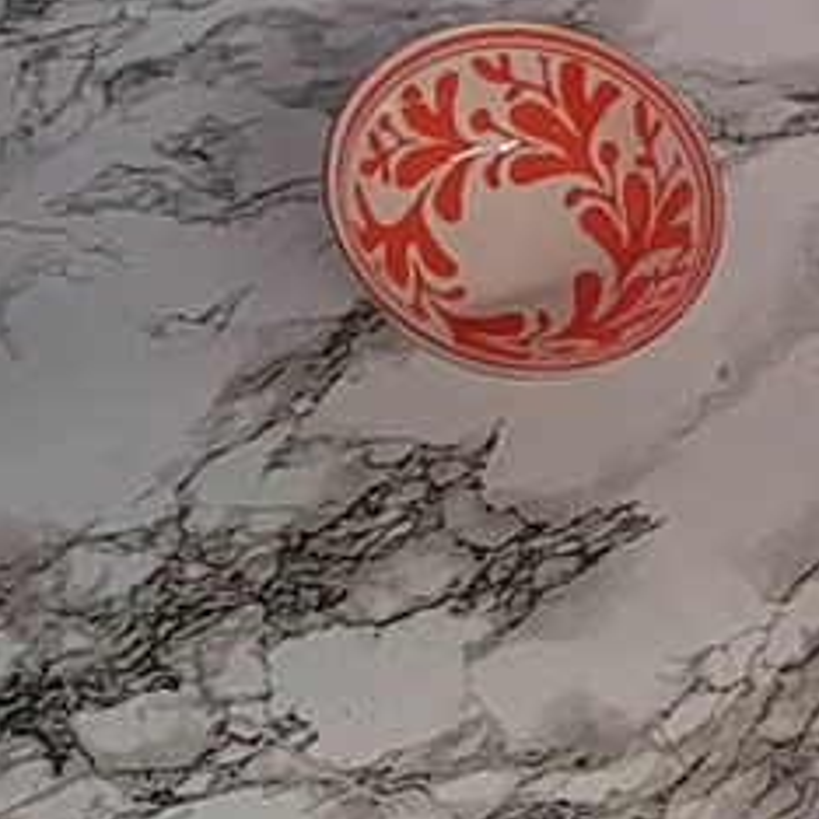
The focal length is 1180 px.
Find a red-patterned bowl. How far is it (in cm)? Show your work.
Position in the image: (519, 183)
Edge pixels: (327, 197), (722, 197)
Span in the image = 722 - 327 = 395 px
True span ≈ 11.5 cm
Depth = focal length × true span / span in the image = 1180 × 11.5 / 395 = 34.4 cm
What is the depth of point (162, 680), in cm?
32.2
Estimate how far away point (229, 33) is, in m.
0.412
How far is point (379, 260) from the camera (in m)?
0.350
